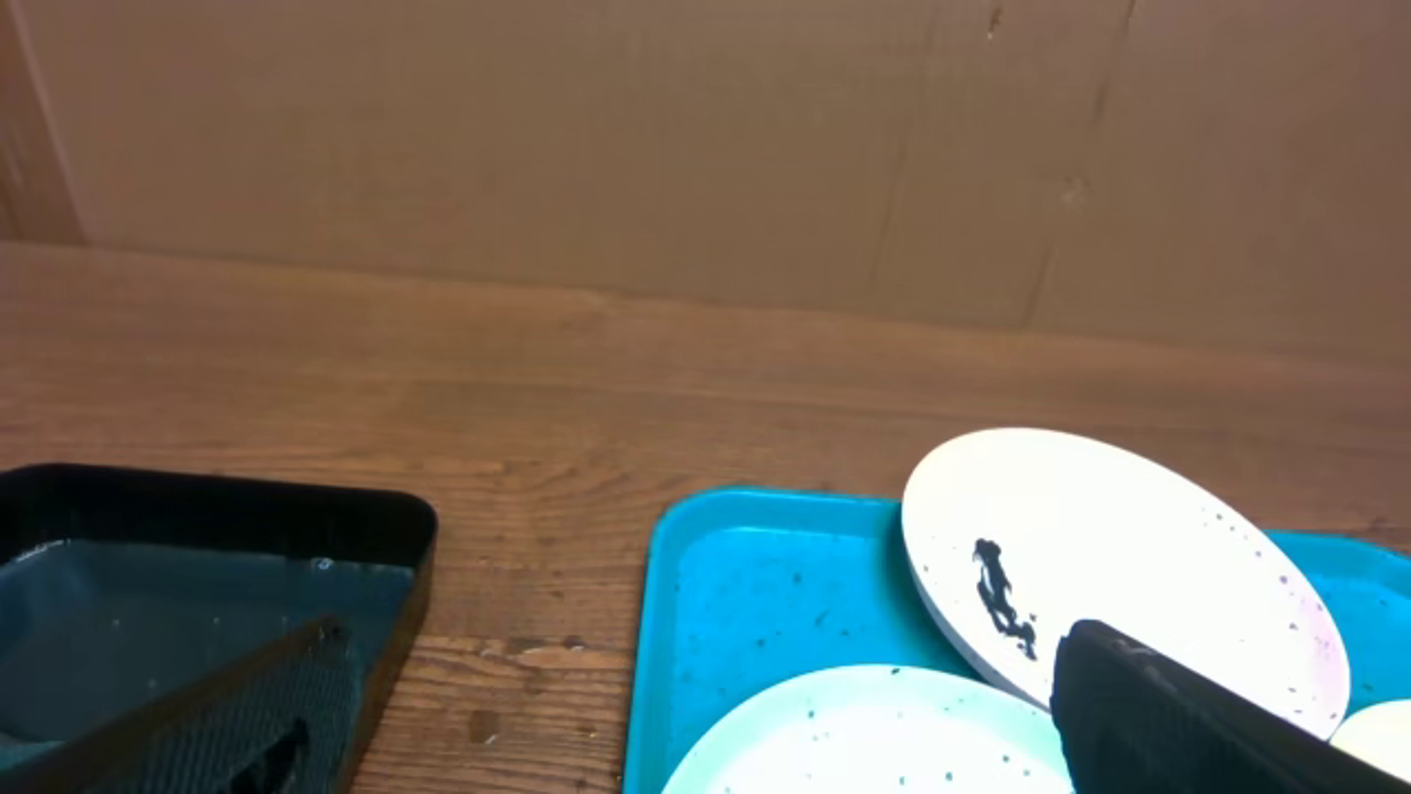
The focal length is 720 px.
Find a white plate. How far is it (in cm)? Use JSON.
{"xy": [1050, 521], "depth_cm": 36.7}
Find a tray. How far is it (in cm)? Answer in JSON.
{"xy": [781, 598], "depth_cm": 32.4}
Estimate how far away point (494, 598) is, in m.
0.312
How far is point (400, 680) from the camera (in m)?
0.273
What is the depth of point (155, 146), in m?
0.549
